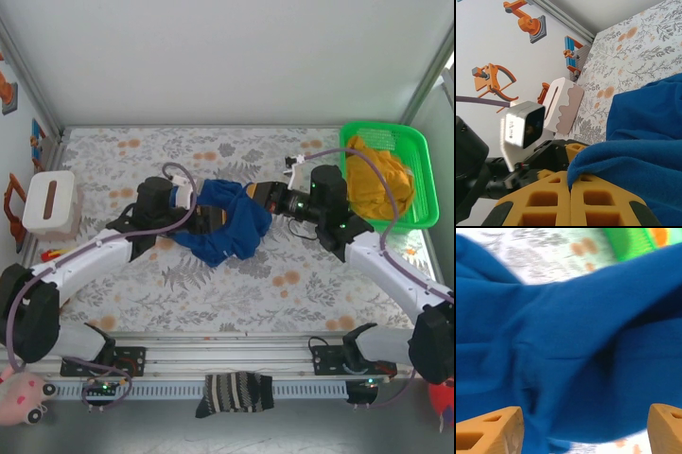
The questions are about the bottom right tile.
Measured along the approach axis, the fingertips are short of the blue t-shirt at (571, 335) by 5 centimeters.
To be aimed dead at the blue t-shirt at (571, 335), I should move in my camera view up.
